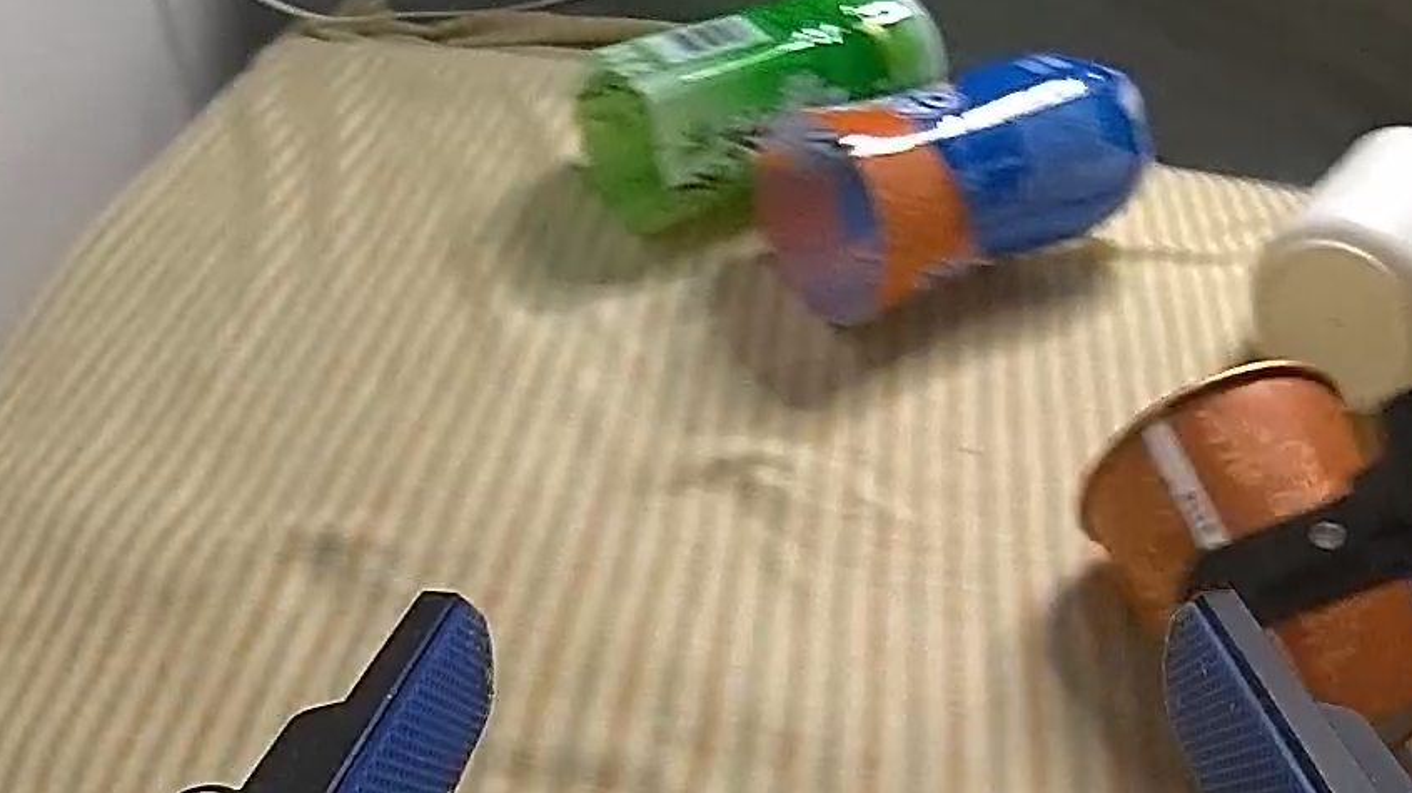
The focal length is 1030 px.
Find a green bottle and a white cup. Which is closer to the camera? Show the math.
Green bottle: at (750, 97), depth ≈ 31.8 cm
White cup: at (1384, 247), depth ≈ 27.8 cm
Compare the depths: 27.8 < 31.8
Closer to the camera: white cup
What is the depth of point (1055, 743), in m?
0.218
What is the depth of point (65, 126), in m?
0.324
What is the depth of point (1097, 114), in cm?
32.2
